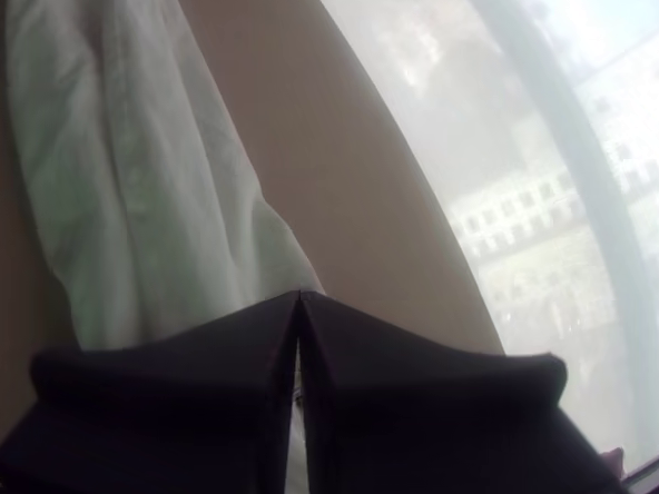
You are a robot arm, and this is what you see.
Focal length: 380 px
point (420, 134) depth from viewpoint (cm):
52
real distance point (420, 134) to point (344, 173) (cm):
24
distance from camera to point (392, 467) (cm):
4
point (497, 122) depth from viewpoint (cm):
47
